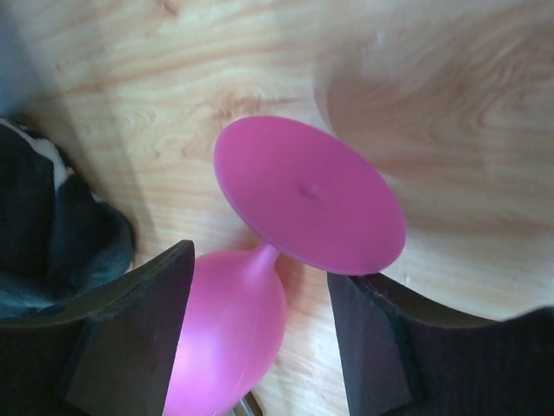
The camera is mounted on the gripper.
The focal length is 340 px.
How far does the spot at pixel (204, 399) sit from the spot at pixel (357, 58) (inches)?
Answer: ~6.6 in
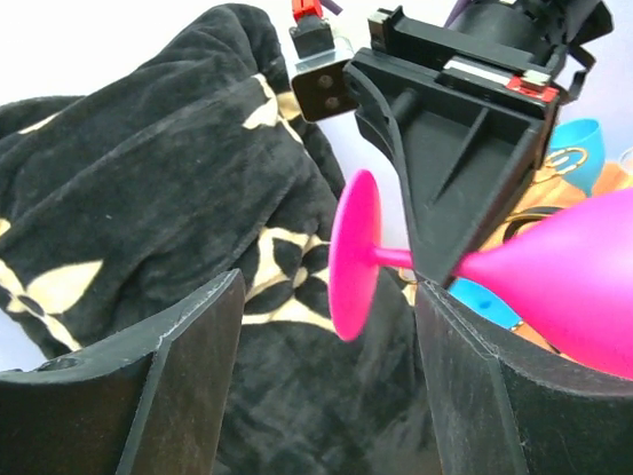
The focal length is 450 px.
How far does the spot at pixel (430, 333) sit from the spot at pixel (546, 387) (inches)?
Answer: ~2.4 in
